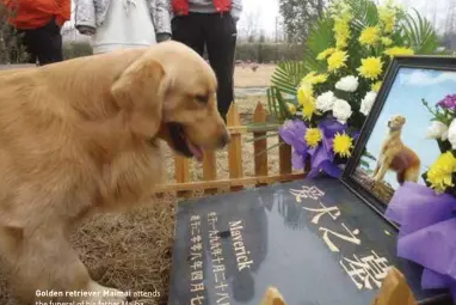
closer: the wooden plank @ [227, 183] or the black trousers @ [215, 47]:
wooden plank
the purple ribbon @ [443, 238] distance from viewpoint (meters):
1.18
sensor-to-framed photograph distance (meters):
1.60
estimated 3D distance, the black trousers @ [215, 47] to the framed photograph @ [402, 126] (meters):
1.41
